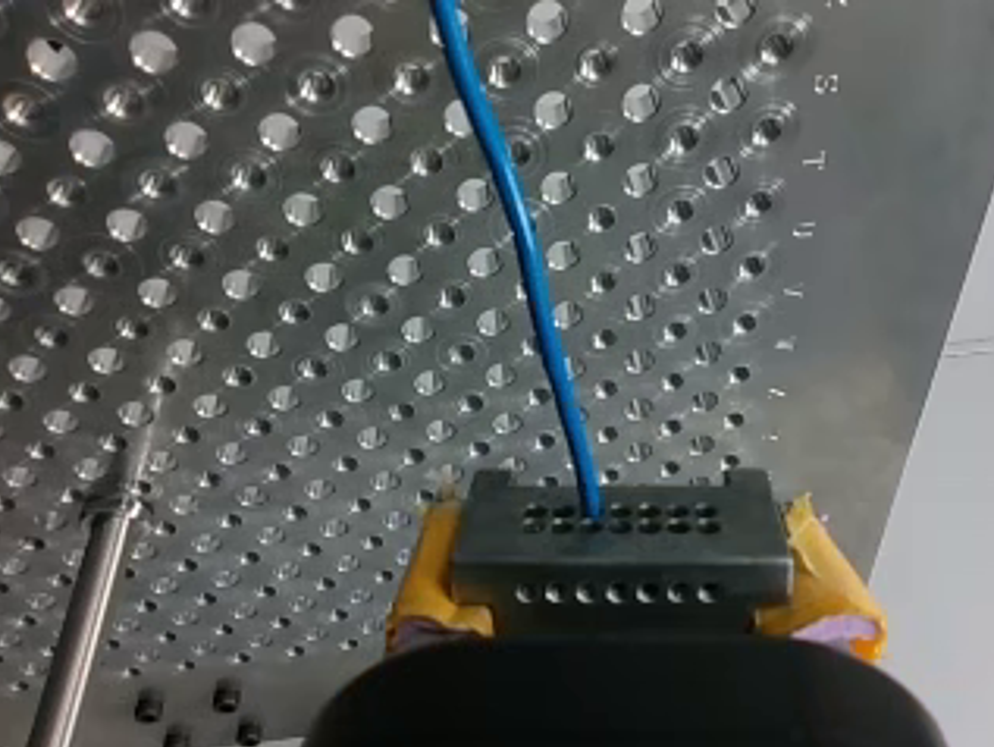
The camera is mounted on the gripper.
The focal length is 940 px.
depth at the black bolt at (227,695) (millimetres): 371
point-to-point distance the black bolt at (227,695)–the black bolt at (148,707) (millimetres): 30
